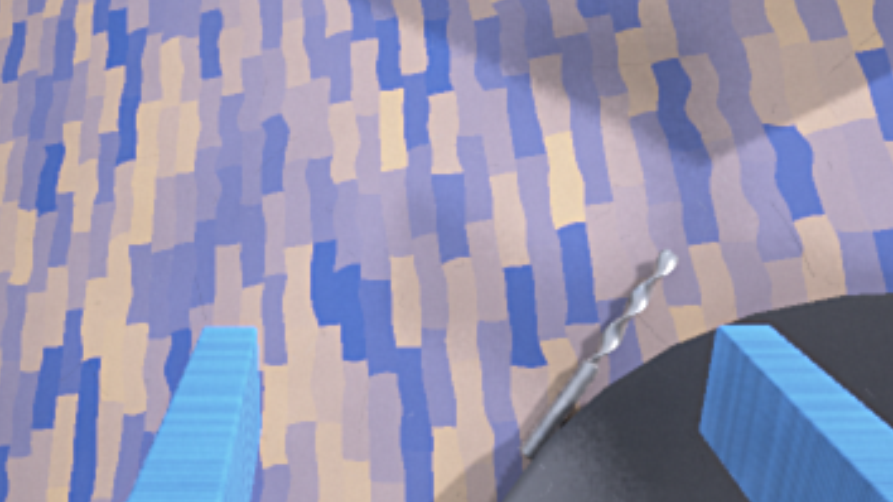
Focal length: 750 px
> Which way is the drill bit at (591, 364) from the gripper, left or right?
Right.
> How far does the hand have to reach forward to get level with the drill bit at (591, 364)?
8.8 cm.
